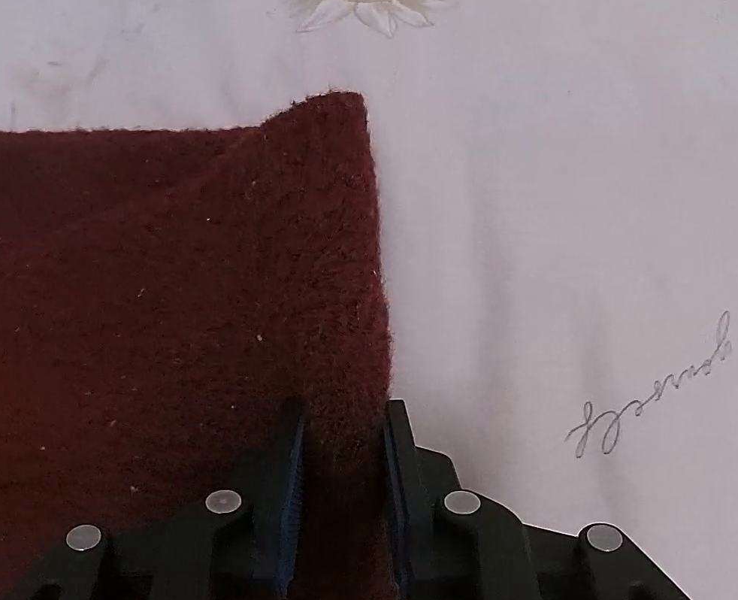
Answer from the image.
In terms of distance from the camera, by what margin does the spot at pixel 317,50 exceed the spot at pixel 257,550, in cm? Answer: 10.7
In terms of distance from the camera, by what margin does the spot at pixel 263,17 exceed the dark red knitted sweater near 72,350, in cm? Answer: 6.4
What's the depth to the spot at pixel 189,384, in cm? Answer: 11.4
